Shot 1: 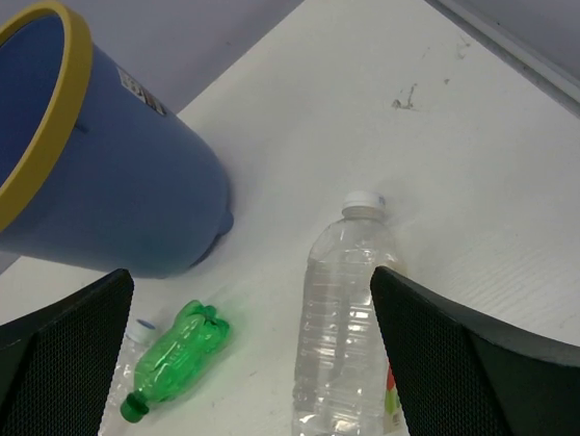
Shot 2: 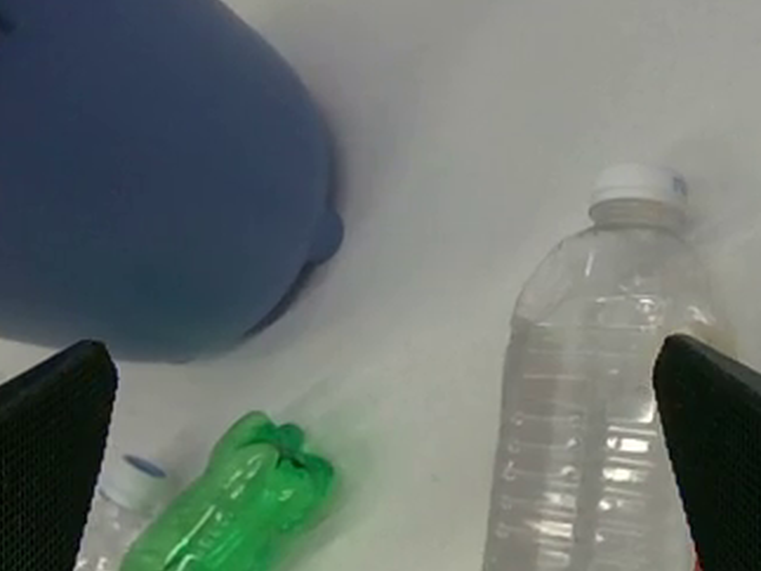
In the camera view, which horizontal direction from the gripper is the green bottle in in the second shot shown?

left

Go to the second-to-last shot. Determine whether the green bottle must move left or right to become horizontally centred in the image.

right

